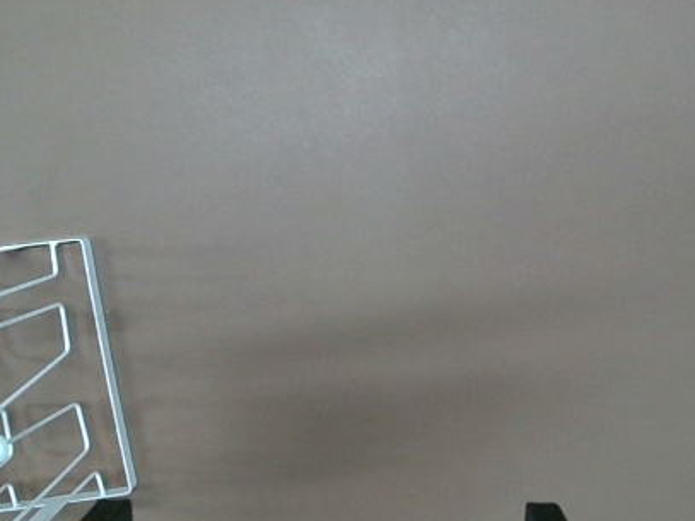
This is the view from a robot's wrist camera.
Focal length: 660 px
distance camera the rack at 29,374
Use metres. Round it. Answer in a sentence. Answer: The rack at 29,374 appears at a camera distance of 0.58 m.
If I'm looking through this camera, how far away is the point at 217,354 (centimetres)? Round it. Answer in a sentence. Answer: From the lens, the point at 217,354 is about 58 cm away.
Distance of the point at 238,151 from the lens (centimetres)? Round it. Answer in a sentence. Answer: In camera coordinates, the point at 238,151 has a depth of 56 cm.
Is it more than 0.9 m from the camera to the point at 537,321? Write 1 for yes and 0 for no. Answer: 0
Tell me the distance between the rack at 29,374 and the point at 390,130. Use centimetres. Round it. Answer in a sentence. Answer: The rack at 29,374 and the point at 390,130 sit about 38 cm from each other.
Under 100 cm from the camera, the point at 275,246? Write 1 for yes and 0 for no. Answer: 1
